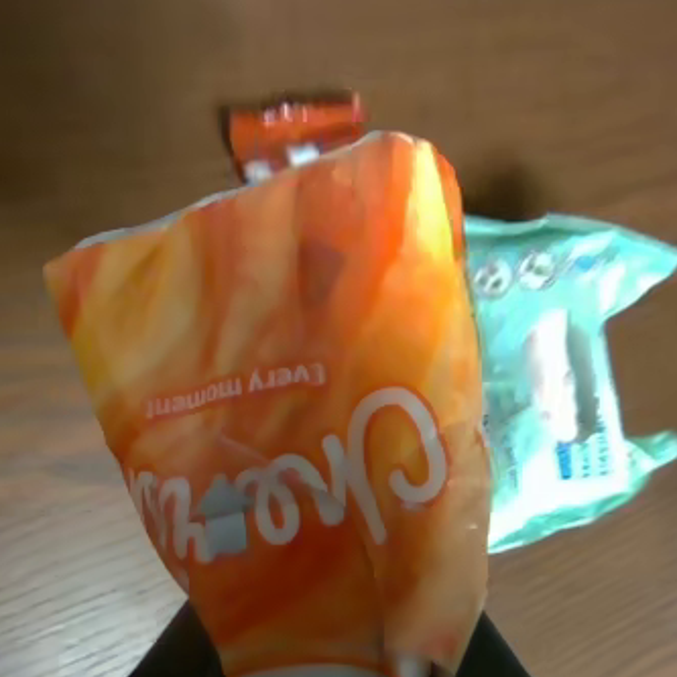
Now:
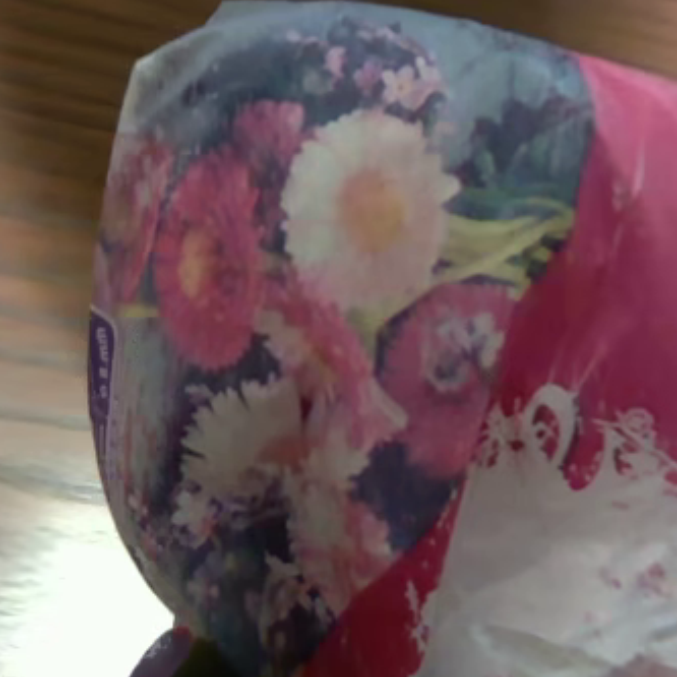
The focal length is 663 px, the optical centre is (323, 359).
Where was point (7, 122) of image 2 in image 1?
out of view
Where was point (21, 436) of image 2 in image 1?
out of view
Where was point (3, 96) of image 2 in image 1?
out of view
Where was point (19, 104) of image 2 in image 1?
out of view
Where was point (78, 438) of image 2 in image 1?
out of view
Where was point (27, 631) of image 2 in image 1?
out of view
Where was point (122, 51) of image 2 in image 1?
out of view
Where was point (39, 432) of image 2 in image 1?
out of view
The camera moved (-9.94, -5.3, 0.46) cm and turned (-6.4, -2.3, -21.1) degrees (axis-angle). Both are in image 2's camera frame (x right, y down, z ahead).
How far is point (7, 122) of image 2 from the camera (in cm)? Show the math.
In image 1: out of view, so can't triangulate
Estimated depth: about 14.2 cm
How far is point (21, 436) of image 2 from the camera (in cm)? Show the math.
In image 1: out of view, so can't triangulate
Estimated depth: about 15.8 cm
